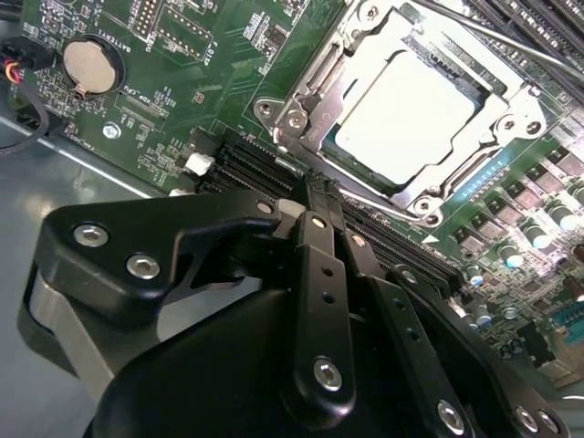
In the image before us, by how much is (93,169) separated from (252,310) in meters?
0.125

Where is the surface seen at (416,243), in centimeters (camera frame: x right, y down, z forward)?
(6.4, 1.3, 18.2)

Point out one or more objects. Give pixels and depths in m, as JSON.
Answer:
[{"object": "cpu cover", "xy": [498, 114], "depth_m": 0.136}]

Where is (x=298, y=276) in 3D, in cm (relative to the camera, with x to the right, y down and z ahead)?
(0.2, 1.4, 8.7)

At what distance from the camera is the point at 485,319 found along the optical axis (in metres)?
0.198

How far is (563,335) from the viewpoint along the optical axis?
0.202 meters

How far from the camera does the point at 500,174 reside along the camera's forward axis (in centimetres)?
15.7

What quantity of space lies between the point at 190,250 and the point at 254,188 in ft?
0.273

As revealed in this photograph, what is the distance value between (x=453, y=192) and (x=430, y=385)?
0.108 meters

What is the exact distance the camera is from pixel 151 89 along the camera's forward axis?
0.148 meters

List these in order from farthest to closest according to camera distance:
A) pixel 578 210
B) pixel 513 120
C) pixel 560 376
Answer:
pixel 560 376 > pixel 578 210 > pixel 513 120

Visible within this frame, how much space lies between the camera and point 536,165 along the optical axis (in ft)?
0.506

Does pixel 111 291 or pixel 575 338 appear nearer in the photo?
pixel 111 291

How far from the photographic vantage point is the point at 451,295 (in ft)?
0.613

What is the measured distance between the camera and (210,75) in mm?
143

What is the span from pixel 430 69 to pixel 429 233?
0.264ft

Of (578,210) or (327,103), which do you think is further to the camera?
(578,210)

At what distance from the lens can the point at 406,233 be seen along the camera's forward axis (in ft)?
0.588
